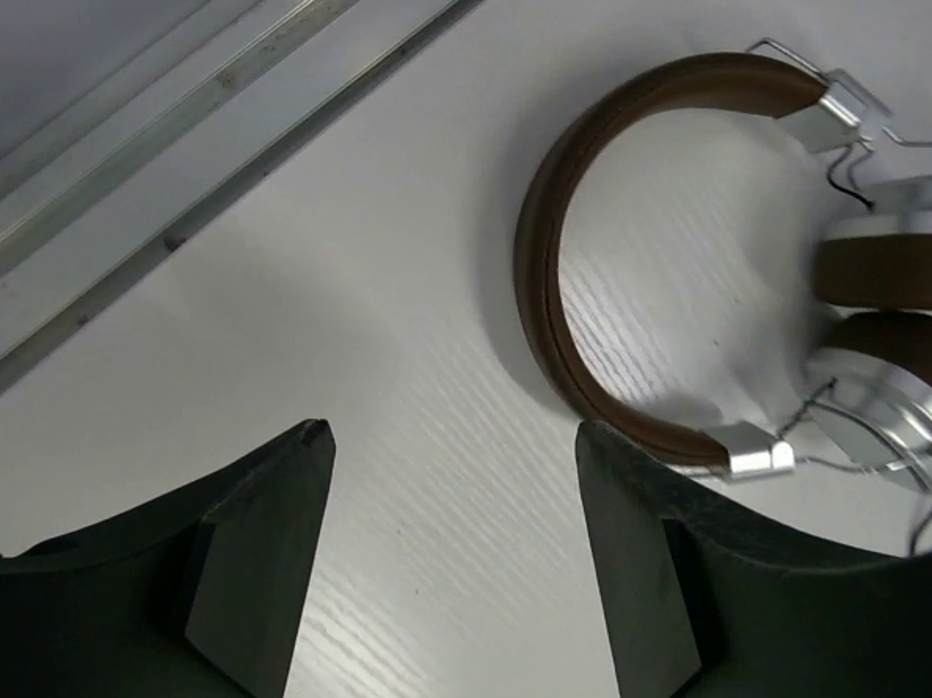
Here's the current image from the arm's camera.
Q1. Discarding the one that sits higher in the picture, which of the headphones or the brown headband is kept?
A1. The headphones

Q2. Would pushing the headphones to the left, as seen from the camera, move it toward the brown headband?
A2. Yes

Q3. In a frame centered on the brown headband with image x pointing right, is the x coordinate of the headphones negative or positive?
A3. Positive

